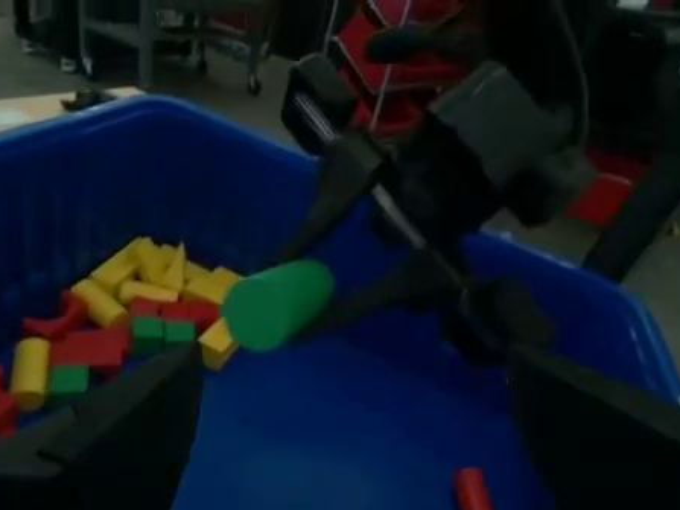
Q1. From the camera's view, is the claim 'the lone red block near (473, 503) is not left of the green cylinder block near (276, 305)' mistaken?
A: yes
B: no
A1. B: no

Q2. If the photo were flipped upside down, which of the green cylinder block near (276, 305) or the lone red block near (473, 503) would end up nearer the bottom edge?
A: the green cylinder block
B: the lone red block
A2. A: the green cylinder block

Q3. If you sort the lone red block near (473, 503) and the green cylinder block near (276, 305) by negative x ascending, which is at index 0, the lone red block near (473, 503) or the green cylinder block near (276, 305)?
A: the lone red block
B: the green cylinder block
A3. A: the lone red block

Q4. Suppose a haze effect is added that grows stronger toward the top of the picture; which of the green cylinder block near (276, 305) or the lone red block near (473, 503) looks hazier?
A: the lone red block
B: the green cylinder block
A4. B: the green cylinder block

